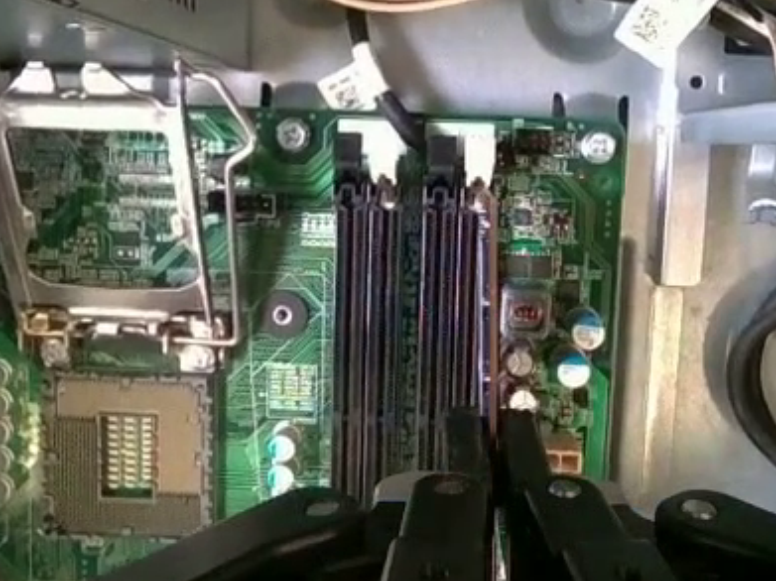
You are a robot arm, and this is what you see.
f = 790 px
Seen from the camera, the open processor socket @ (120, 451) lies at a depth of 19.3 cm.
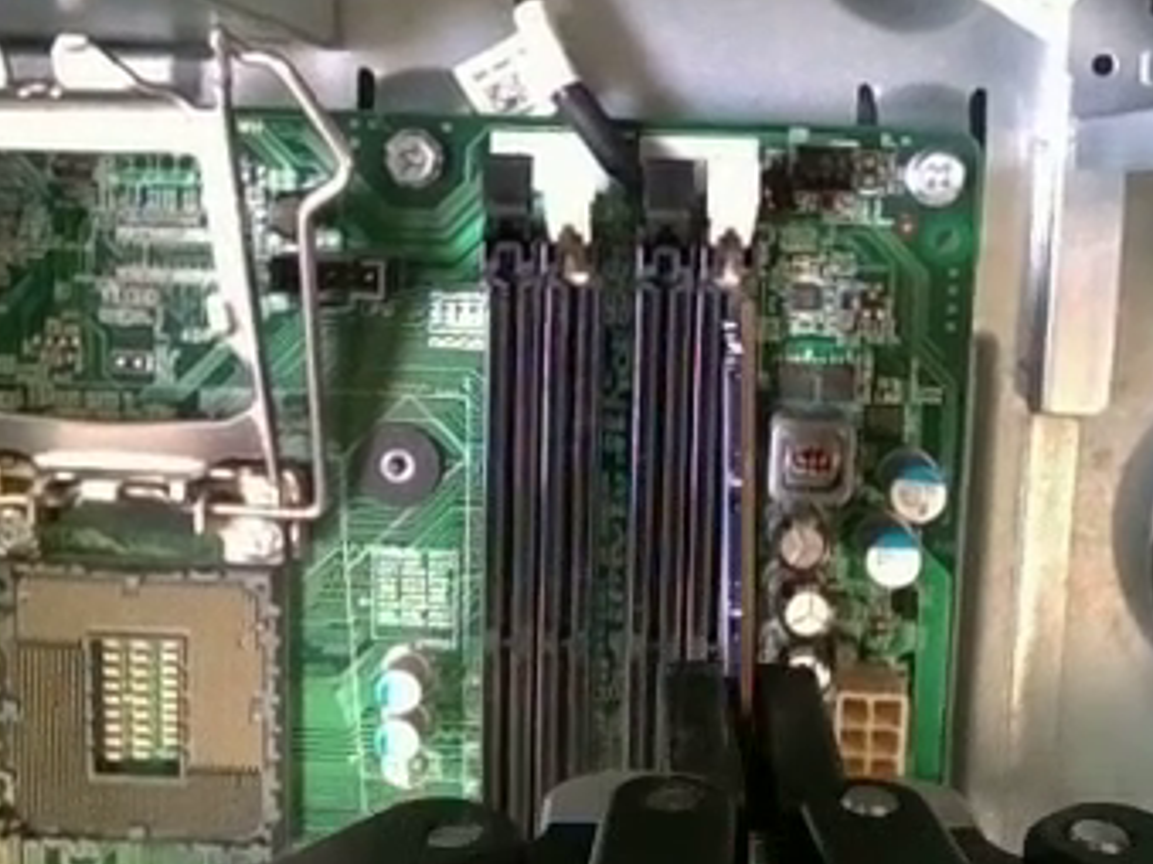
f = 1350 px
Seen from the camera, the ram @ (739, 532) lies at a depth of 17.9 cm.
